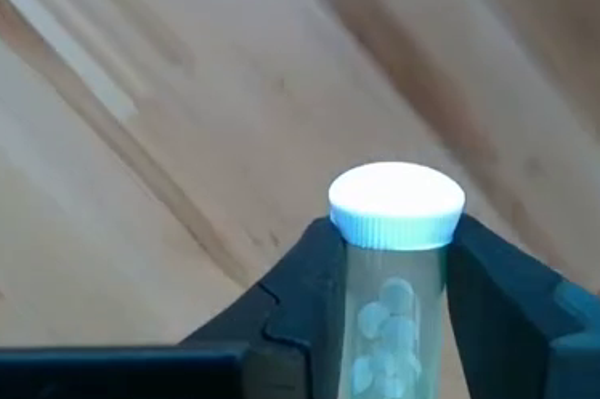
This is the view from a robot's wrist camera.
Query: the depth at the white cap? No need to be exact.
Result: 10 centimetres
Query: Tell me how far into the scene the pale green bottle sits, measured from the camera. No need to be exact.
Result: 10 centimetres
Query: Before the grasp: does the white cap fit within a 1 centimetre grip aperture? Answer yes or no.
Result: no
